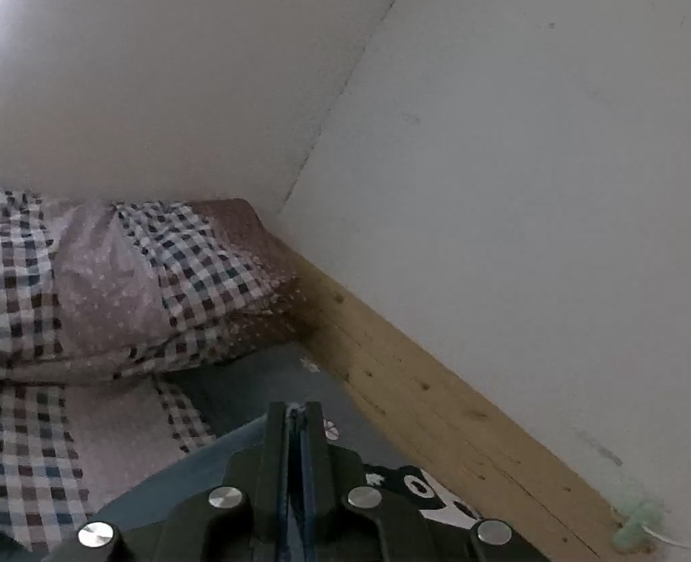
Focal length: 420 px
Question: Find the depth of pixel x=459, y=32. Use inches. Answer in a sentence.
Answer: Pixel x=459, y=32 sits 45.2 in from the camera.

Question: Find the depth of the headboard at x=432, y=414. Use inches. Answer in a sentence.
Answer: The headboard at x=432, y=414 sits 36.1 in from the camera.

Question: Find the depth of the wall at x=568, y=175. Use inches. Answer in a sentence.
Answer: The wall at x=568, y=175 sits 34.6 in from the camera.

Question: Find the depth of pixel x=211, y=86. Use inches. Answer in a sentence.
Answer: Pixel x=211, y=86 sits 42.3 in from the camera.

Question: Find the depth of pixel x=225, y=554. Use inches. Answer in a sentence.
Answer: Pixel x=225, y=554 sits 2.3 in from the camera.

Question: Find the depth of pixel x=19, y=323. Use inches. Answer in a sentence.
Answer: Pixel x=19, y=323 sits 21.6 in from the camera.

